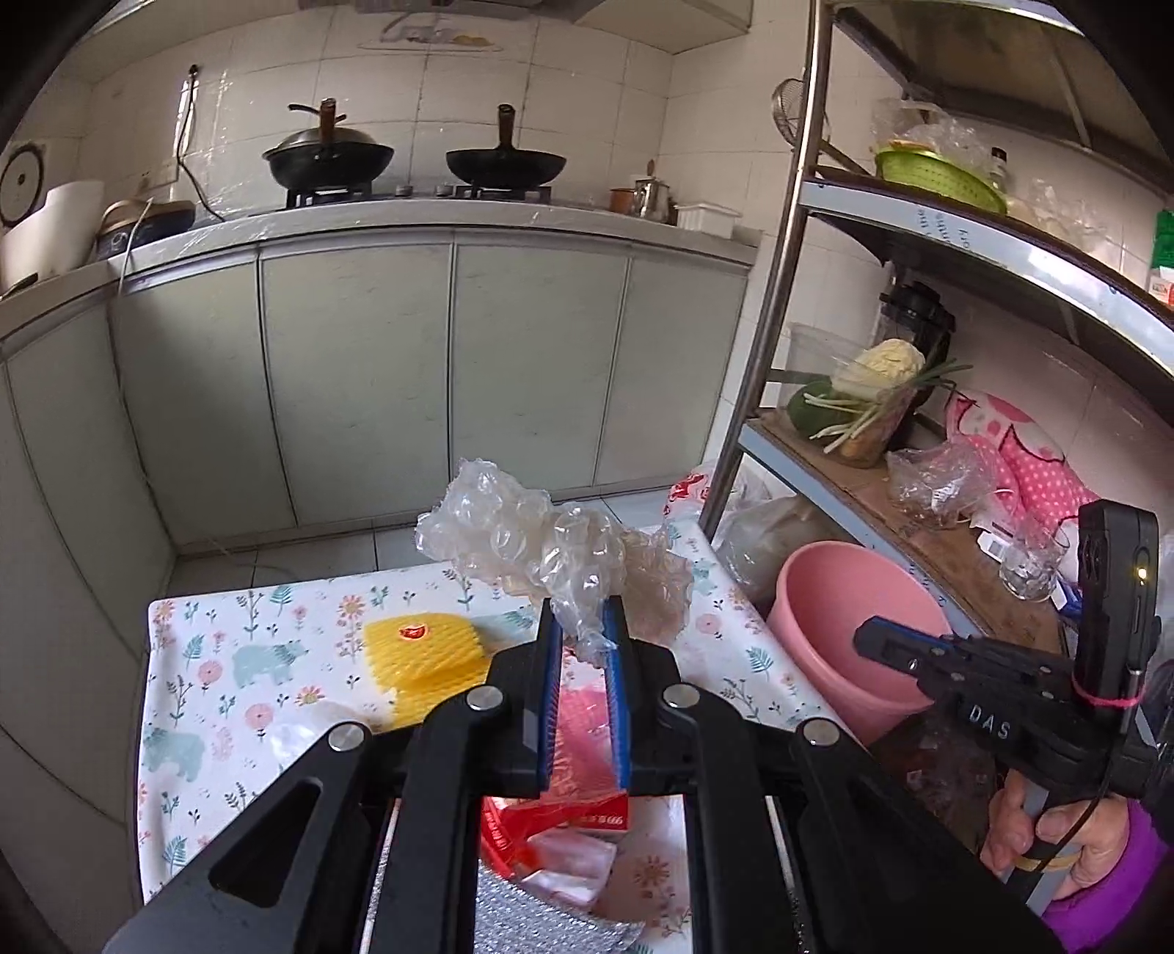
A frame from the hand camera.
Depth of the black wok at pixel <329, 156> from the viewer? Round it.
Approx. 0.63 m

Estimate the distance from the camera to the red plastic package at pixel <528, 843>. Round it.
Approx. 0.17 m

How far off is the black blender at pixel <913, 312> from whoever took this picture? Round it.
Approx. 0.56 m

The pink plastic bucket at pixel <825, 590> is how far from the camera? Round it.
Approx. 0.48 m

